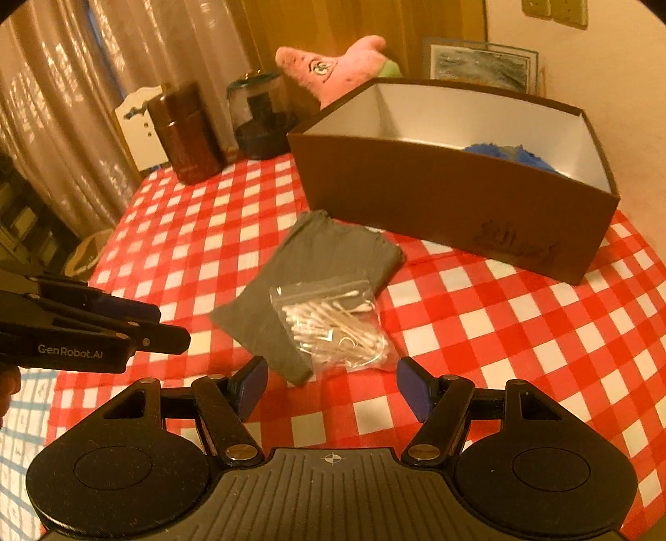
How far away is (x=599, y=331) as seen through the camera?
21.8 cm

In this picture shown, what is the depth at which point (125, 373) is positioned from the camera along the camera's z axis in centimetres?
29.4

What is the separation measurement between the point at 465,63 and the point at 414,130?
0.581 feet

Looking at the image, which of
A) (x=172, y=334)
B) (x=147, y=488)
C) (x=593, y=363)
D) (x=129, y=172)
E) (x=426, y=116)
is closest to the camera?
(x=147, y=488)

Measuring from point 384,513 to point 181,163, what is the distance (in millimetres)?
623

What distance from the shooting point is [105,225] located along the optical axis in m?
1.553

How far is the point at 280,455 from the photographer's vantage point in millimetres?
56

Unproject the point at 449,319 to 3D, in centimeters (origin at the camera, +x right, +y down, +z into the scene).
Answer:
(10.6, 2.9, 26.8)

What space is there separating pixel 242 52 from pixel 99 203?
1198 millimetres

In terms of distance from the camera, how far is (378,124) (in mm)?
486

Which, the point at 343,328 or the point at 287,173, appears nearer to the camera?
the point at 343,328

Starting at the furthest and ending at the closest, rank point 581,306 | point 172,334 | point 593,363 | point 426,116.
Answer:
point 426,116
point 581,306
point 593,363
point 172,334

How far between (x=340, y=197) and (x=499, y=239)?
183 millimetres

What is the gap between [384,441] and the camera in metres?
0.214

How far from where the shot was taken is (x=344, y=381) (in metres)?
0.252

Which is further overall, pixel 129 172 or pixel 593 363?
pixel 129 172

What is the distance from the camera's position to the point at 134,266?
1.369ft

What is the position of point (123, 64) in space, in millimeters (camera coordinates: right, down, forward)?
(-986, -1051, 918)

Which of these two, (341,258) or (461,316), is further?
(341,258)

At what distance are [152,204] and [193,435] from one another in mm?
497

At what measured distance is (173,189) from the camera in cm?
55.5

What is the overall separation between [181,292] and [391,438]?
29.8 cm

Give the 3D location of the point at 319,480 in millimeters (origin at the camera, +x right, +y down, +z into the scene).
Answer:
(-3, 36, 50)
